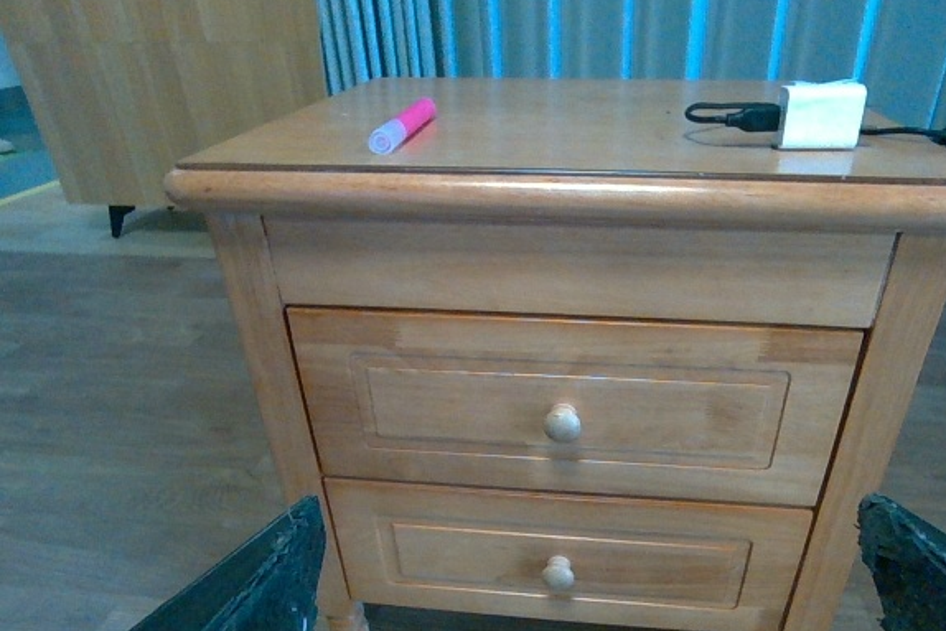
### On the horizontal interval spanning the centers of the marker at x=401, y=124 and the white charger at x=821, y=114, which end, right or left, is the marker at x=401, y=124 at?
Left.

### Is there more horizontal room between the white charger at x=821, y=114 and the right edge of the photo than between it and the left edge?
No.

